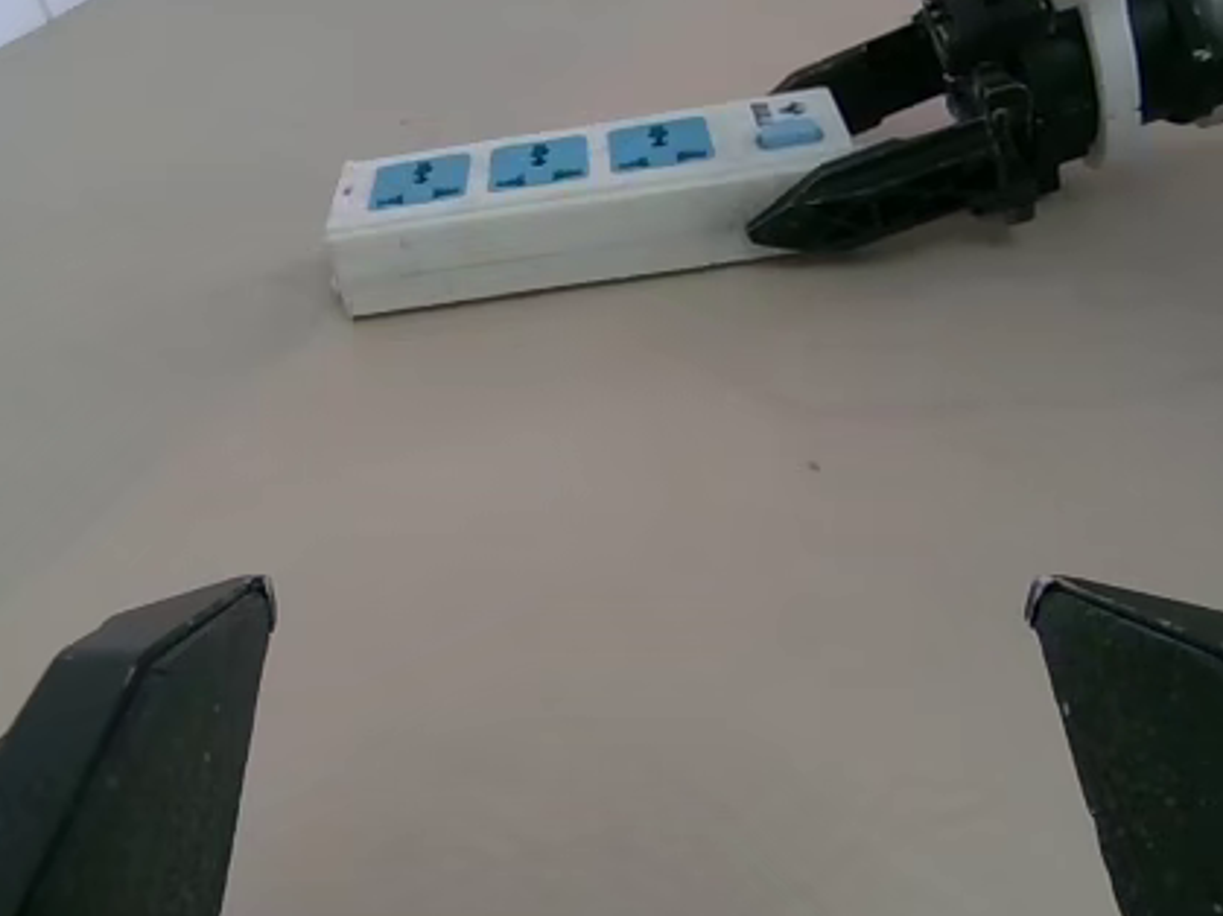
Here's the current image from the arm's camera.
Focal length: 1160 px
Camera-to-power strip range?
371 millimetres

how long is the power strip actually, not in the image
159 millimetres

